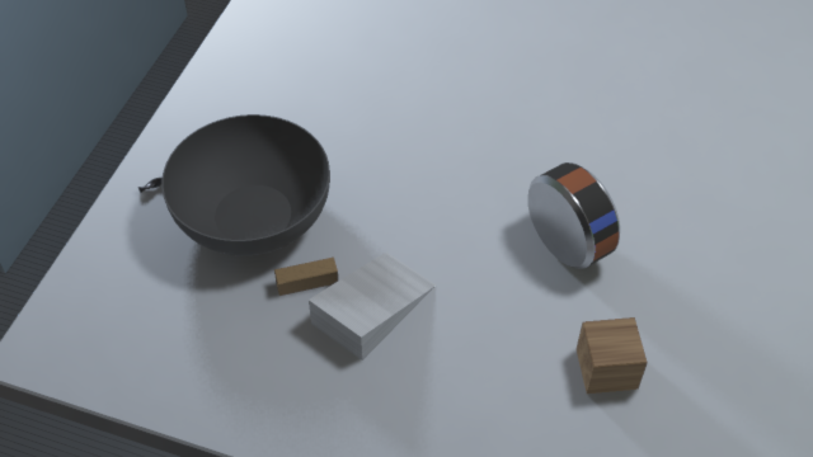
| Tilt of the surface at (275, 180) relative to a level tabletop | 31 deg |
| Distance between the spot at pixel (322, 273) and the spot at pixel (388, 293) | 6 centimeters |
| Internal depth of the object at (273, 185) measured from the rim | 5 centimeters |
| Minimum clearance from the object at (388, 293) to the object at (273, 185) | 5 centimeters |
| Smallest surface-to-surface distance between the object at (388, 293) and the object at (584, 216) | 10 centimeters |
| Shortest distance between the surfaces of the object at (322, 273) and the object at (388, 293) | 1 centimeter |
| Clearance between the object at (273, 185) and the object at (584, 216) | 17 centimeters |
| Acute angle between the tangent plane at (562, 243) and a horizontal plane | 90 deg |
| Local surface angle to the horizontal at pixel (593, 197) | 23 deg |
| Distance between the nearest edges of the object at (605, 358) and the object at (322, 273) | 20 centimeters |
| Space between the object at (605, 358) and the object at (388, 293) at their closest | 13 centimeters |
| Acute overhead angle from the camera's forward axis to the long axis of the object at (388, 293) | 39 deg |
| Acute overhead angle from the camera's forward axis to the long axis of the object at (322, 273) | 75 deg |
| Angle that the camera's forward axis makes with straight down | 38 deg |
